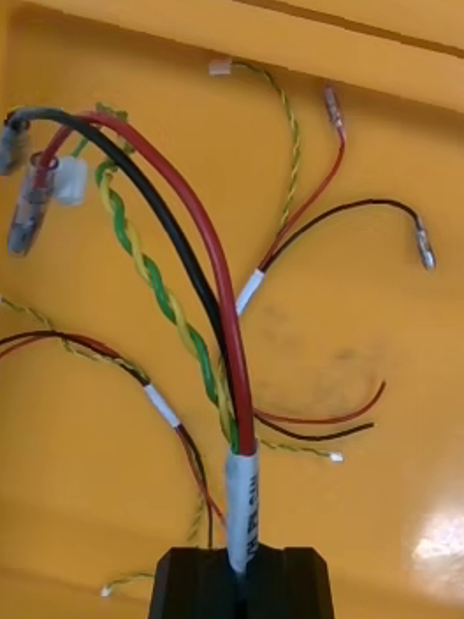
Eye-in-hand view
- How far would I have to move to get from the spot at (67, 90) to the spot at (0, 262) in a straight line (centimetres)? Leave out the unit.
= 8.0
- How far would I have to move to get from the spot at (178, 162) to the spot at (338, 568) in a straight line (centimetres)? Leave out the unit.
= 21.0
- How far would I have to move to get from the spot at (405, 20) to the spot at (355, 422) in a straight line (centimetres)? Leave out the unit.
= 18.3
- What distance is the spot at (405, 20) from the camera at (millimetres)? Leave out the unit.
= 193
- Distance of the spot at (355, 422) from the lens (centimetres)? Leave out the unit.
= 31.8
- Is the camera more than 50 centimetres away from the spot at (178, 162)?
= no
